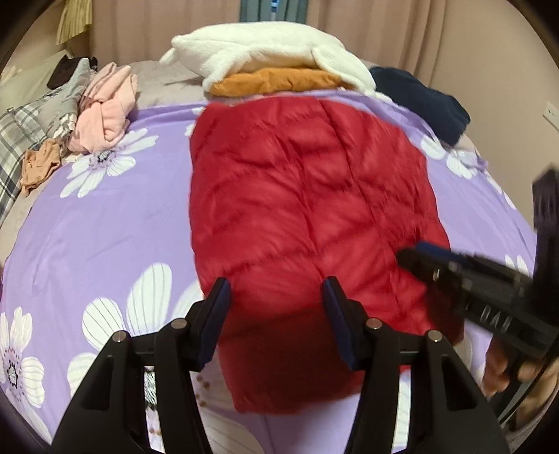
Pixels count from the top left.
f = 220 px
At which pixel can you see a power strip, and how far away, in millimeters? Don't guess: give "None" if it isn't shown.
None

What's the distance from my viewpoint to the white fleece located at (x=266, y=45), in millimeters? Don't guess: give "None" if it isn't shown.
354 mm.

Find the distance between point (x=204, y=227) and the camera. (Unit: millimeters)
144 mm.

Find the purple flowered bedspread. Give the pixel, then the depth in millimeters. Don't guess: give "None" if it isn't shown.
(x=105, y=227), 231 mm

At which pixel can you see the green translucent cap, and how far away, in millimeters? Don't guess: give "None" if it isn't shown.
None

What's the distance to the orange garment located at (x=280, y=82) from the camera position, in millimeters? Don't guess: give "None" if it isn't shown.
396 mm.

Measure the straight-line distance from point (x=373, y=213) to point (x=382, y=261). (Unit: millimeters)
35 mm.

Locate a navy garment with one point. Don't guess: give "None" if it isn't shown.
(x=423, y=101)

